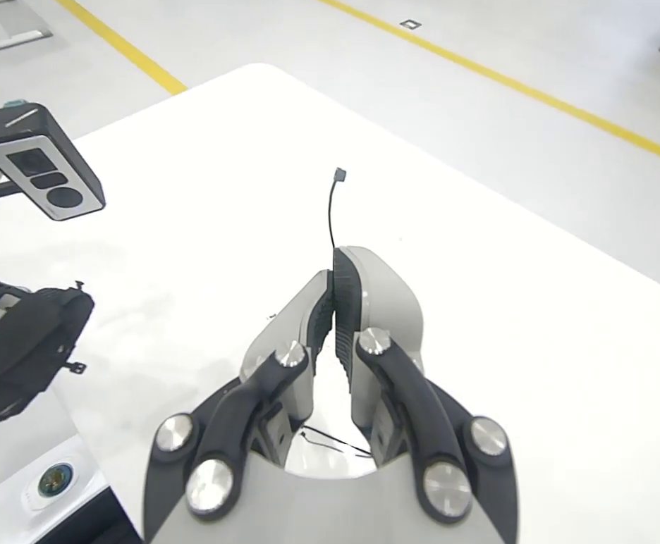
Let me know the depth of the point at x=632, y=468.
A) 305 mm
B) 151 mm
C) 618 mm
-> A
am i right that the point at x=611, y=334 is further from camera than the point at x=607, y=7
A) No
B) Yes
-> A
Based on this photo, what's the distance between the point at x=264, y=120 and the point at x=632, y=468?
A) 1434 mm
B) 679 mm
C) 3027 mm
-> B
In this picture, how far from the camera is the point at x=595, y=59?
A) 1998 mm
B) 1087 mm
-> A
